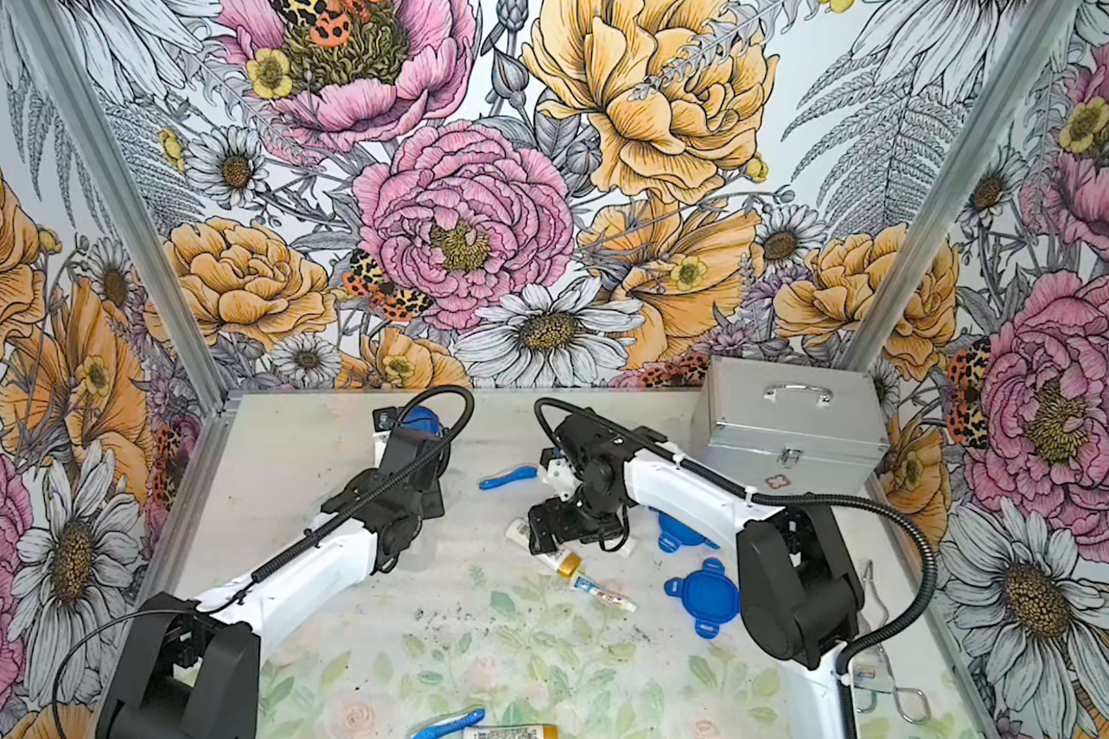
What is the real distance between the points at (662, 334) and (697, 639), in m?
0.539
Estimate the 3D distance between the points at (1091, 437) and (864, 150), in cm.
47.7
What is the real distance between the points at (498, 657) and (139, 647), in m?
0.538
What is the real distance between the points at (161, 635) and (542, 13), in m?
0.803
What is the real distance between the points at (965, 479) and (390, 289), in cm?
92.4
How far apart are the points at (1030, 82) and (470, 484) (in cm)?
92.7
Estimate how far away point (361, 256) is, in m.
1.055
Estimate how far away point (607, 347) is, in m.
1.200
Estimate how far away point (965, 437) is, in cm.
94.9
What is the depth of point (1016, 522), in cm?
85.6
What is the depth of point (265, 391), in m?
1.266
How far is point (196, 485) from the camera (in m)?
1.143
